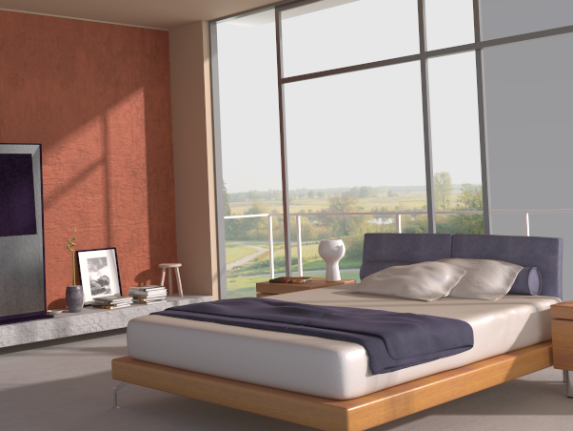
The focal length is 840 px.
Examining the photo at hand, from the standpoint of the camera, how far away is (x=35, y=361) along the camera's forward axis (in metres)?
6.99

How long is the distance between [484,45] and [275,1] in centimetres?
234

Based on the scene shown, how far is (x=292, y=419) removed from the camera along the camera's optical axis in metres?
4.25

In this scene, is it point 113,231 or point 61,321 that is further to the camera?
point 113,231

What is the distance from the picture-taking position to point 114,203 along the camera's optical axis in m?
8.66

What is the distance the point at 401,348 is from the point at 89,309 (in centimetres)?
448

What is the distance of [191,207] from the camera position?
9.01m

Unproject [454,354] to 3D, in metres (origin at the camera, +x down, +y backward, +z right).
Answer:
(0.75, -4.67, 0.91)

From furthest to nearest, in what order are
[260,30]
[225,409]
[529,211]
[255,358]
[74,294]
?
[260,30], [74,294], [529,211], [225,409], [255,358]

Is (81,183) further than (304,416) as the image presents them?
Yes

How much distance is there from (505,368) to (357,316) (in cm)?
92

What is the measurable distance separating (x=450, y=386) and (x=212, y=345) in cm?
130

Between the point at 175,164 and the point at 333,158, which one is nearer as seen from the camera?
the point at 175,164

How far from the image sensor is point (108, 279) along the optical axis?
8.53m

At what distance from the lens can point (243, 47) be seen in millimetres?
25655

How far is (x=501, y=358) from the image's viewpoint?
5.03 meters

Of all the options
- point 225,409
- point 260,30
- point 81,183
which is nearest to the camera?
point 225,409

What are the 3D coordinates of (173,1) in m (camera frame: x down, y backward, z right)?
(-2.02, -7.83, -1.06)

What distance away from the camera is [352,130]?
26.1 metres

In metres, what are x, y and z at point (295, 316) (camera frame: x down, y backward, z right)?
(0.58, -4.93, 0.05)

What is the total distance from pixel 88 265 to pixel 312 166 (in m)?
17.9

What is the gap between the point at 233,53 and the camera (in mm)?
25632

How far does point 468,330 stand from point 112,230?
4811mm
